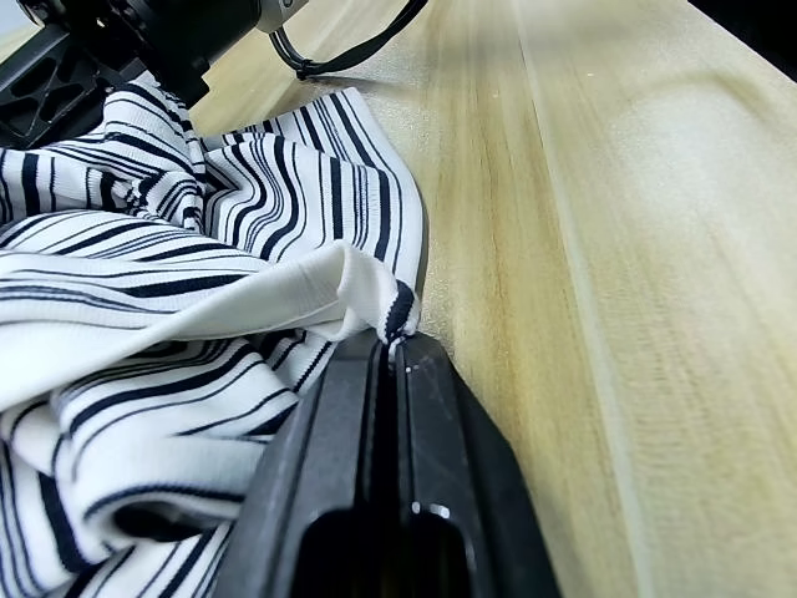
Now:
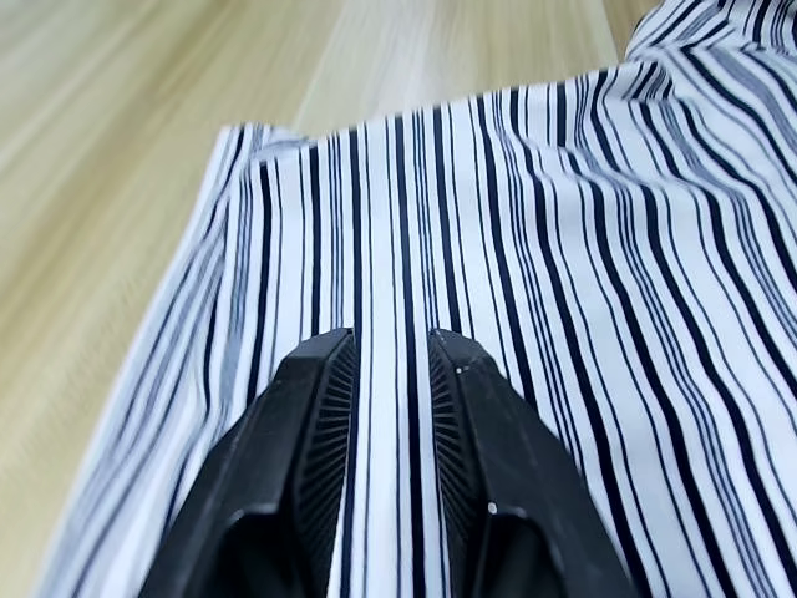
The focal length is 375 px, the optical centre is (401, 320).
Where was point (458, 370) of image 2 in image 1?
on the gripper
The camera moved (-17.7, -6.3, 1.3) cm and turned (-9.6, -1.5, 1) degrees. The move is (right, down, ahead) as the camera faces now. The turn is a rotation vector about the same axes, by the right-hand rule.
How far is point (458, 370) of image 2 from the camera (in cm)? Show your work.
Match in image 1: it moves with the camera, so can't triangulate
Estimated depth ~ 7.2 cm
